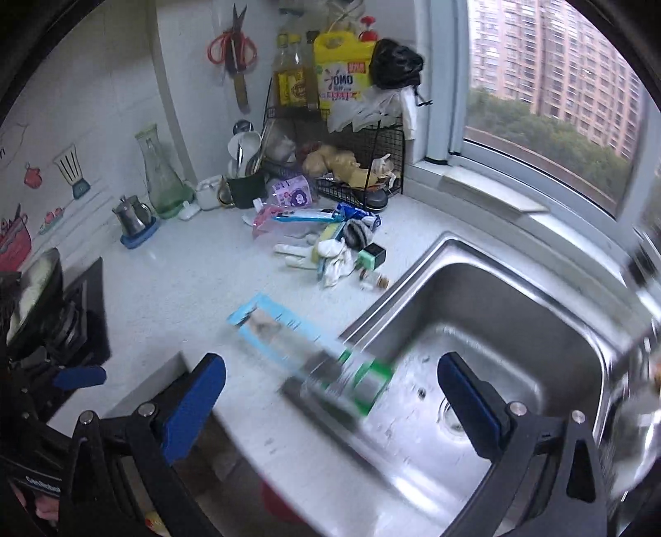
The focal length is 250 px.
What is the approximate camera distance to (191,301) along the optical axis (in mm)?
384

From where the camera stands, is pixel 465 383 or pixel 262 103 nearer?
pixel 465 383

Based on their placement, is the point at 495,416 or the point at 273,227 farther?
the point at 273,227

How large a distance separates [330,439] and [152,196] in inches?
26.30

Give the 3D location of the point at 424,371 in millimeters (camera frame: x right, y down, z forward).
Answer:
(175, 167, 433)

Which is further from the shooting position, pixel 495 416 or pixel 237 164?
pixel 237 164

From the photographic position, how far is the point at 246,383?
28.3 cm

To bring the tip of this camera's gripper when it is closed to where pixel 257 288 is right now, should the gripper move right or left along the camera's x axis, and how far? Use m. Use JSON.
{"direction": "left", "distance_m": 0.117}

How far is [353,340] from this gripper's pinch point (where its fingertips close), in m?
0.180

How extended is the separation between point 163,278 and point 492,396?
0.530 m

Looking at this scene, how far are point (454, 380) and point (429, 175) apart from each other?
0.479m

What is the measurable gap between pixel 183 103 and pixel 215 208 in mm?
288

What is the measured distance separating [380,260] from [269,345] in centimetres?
20.0

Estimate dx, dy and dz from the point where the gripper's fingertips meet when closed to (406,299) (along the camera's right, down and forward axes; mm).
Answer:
(102, -14, 208)

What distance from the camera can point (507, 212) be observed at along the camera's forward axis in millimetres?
392

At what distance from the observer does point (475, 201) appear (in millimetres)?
428

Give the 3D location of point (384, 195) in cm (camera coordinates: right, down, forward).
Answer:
(10.3, -17.1, 46.6)

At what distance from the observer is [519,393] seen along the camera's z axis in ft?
1.247

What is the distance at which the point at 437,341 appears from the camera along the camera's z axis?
1.549ft

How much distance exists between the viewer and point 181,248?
477 mm

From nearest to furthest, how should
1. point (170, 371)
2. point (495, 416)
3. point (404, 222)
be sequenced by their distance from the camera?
point (495, 416) < point (170, 371) < point (404, 222)

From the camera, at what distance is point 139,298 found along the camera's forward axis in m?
0.395

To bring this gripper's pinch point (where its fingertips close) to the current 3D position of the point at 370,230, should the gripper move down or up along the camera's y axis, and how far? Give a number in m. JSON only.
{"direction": "up", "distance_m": 0.124}

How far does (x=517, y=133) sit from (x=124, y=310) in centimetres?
89.8

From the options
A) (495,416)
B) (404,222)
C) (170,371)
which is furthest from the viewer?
(404,222)

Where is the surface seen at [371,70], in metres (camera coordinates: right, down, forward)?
(0.071, -0.377, 0.326)

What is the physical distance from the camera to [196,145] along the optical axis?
494 mm
